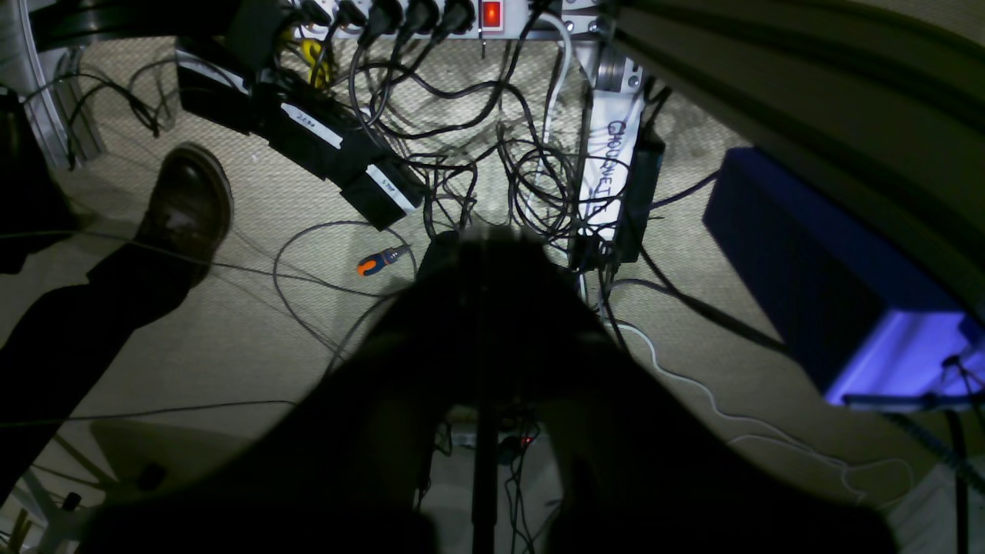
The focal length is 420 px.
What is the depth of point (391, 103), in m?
0.62
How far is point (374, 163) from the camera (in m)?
0.64
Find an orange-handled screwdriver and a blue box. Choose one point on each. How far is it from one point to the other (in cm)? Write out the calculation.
Orange-handled screwdriver: pixel (382, 261), depth ~ 76.4 cm
Blue box: pixel (808, 255), depth ~ 14.5 cm
Offset in the image plane ~ 32.4 cm
Depth offset = 76.4 - 14.5 = 61.9 cm
Straight-line distance = sqrt(offset in the image plane**2 + depth offset**2) = sqrt(32.4**2 + 61.9**2) = 69.9 cm
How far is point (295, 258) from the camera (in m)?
0.78
